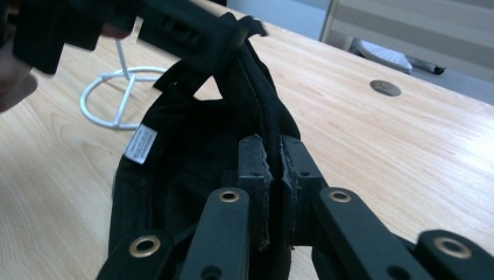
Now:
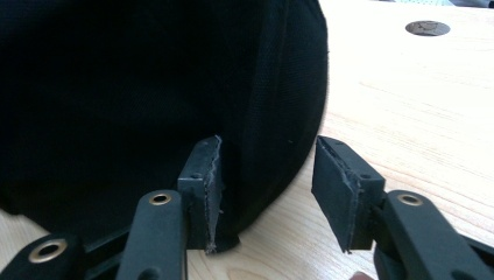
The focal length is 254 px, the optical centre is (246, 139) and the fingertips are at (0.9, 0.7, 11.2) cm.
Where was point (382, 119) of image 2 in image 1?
[342, 157]
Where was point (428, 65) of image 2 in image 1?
[381, 119]
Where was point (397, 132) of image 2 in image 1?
[352, 169]
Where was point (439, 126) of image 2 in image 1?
[382, 170]
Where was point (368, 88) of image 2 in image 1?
[335, 129]
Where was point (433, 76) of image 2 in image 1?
[384, 129]
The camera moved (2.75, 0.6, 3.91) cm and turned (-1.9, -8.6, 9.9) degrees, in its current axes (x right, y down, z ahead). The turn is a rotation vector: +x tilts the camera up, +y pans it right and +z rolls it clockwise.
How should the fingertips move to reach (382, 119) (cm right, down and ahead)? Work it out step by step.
In image 1: (342, 157)
Lens distortion: small
Corrected for the turn = (342, 157) rotated by (1.9, 8.6, -9.9) degrees = (389, 128)
Disparity in y = 128 - 119 = 9 px, too small to triangulate
Depth by eye ~ 22.2 cm
Right of the camera = (x - centre x) * depth / focal length = (382 - 246) * 22.2 / 254 = 11.9 cm
Down from the camera = (y - centre y) * depth / focal length = (119 - 139) * 22.2 / 254 = -1.7 cm
From the fingertips = (right, down, depth) - fingertips = (11.9, -1.7, 22.2) - (0.9, 0.7, 11.2) = (11.0, -2.4, 11.0) cm
Between the fingers? no
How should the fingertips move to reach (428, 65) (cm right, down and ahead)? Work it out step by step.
In image 1: (381, 119)
Lens distortion: small
Corrected for the turn = (381, 119) rotated by (1.9, 8.6, -9.9) degrees = (428, 79)
Disparity in y = 79 - 65 = 14 px
Pixels from centre = 79 - 139 = -60 px
Depth = (focal length * move down - pixels from centre * move ahead) / disparity = (254 * 0.6 - (-60) * 3.91) / 14 = (152.4 - (-234.6)) / 14 = 387 / 14 = 27.6 cm
Right of the camera ~ 20.0 cm
Down from the camera ~ -8.1 cm
From the fingertips = (right, down, depth) - fingertips = (20.0, -8.1, 27.6) - (0.9, 0.7, 11.2) = (19.1, -8.8, 16.4) cm
Between the fingers? no
